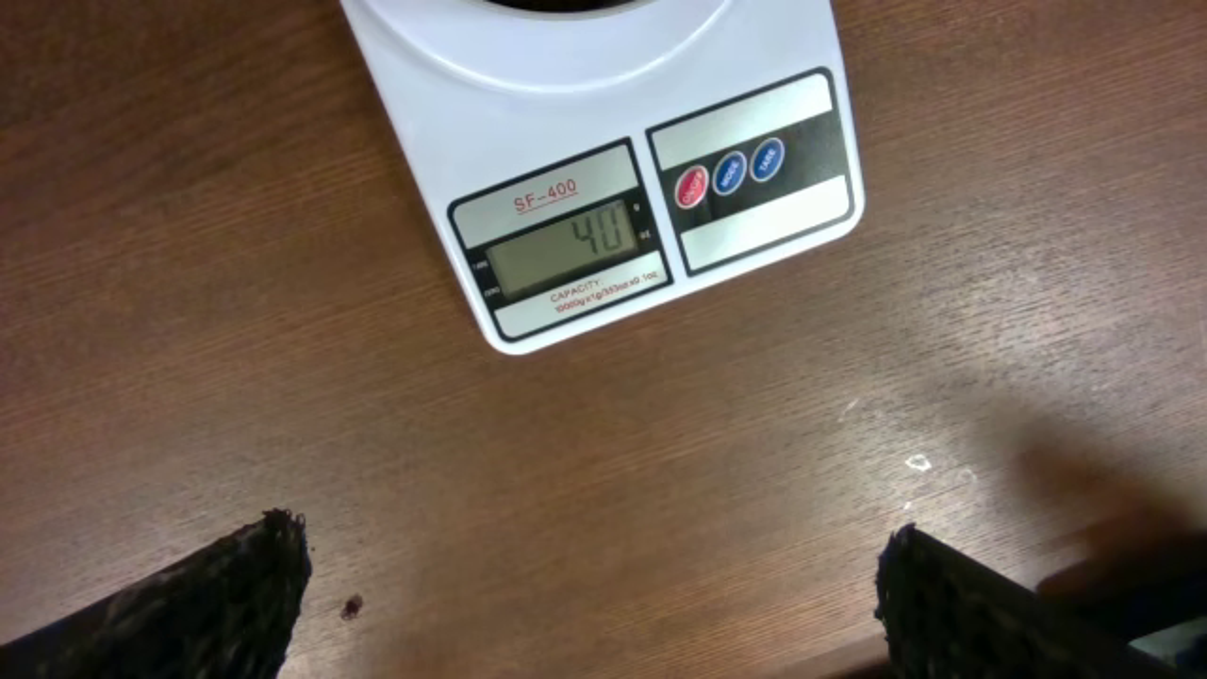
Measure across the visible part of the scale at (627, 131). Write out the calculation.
Physical size ~ 15.3 cm
Opposite edges: (417, 183), (836, 31)
Size in the image = sqrt((836 - 417)**2 + (183 - 31)**2) = 446 px
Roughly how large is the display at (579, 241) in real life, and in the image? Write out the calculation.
Physical size ~ 5.2 cm
Opposite edges: (497, 274), (630, 222)
Size in the image = sqrt((630 - 497)**2 + (274 - 222)**2) = 143 px
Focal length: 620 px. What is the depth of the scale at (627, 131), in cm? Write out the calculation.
Distance from the camera = focal length * physical size / size in the image = 620 * 15.3 / 446 = 21.3 cm
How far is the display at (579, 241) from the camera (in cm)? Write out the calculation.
Distance from the camera = focal length * physical size / size in the image = 620 * 5.2 / 143 = 22.5 cm
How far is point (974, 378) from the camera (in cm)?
27.1
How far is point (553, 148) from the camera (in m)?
0.208
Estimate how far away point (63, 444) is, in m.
0.239
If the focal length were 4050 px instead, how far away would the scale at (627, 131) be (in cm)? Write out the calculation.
Distance from the camera = focal length * physical size / size in the image = 4050 * 15.3 / 446 = 138.9 cm
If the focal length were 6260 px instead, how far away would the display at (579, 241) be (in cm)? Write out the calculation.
Distance from the camera = focal length * physical size / size in the image = 6260 * 5.2 / 143 = 227.6 cm
